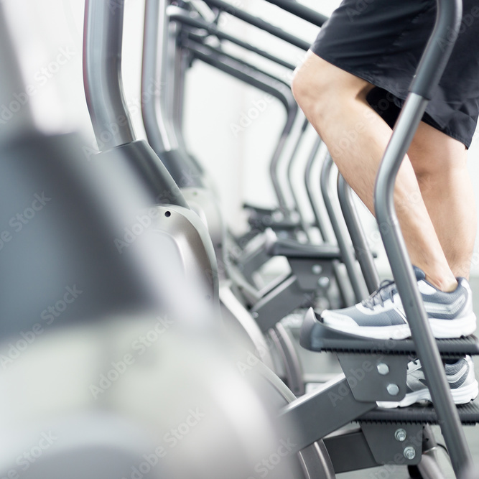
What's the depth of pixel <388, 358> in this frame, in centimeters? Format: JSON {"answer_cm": 174.8}
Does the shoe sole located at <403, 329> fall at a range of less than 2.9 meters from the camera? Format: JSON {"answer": true}
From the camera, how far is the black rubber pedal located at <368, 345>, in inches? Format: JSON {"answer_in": 68.0}
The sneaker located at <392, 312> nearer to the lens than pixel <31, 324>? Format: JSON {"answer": false}
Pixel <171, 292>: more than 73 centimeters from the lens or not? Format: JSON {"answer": true}
